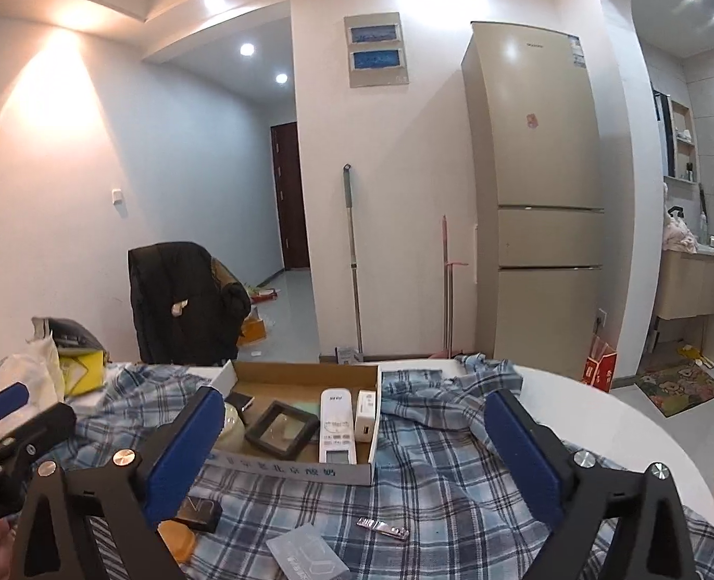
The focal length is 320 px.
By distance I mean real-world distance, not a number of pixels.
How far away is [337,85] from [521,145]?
1055 mm

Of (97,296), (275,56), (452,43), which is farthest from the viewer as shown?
(275,56)

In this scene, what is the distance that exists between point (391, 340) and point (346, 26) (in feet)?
6.299

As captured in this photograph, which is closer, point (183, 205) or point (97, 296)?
point (97, 296)

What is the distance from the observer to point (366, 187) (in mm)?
1671

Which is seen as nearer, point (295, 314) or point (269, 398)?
point (269, 398)

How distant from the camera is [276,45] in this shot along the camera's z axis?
2.103 m

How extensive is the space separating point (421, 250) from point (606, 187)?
114.0 centimetres

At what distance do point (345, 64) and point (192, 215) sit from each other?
186.4 cm

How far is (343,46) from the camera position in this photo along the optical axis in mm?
1442

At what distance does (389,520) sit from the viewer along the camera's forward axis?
242 mm

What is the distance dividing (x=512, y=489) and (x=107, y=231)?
7.493ft

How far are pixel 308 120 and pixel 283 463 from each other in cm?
175.0

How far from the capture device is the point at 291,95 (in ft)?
11.955

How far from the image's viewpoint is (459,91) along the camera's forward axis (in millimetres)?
1437

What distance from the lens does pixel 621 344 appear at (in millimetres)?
1260

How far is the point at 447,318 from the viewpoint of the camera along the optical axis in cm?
157.3

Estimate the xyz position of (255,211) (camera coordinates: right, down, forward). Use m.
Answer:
(-1.281, -0.998, 3.835)

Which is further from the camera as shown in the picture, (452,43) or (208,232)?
(208,232)

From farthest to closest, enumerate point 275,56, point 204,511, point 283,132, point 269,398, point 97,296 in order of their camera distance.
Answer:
1. point 283,132
2. point 275,56
3. point 97,296
4. point 269,398
5. point 204,511

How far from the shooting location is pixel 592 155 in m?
0.985

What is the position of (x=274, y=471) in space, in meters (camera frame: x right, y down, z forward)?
(-0.089, 0.196, 0.298)

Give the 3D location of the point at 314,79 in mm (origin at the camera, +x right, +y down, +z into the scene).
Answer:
(-234, -1201, 1528)
